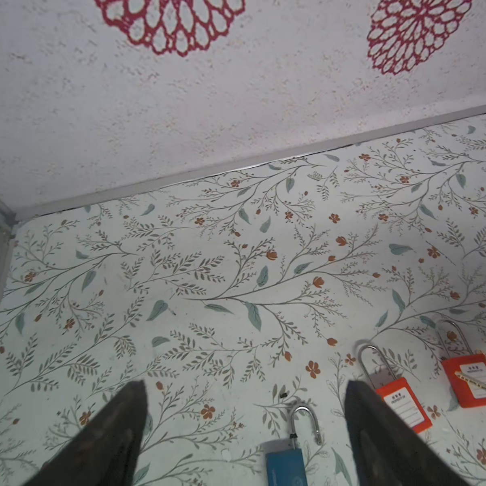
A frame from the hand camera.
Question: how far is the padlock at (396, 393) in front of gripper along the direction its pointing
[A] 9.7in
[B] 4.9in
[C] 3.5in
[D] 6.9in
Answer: [B] 4.9in

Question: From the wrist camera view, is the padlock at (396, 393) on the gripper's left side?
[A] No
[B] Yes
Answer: [A] No

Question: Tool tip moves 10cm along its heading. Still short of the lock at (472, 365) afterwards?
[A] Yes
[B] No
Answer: [A] Yes

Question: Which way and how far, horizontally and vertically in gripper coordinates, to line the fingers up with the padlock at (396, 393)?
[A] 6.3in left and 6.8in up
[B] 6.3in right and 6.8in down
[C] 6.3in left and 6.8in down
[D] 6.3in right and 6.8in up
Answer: [B] 6.3in right and 6.8in down

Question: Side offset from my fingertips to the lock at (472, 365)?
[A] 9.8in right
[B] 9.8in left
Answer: [A] 9.8in right

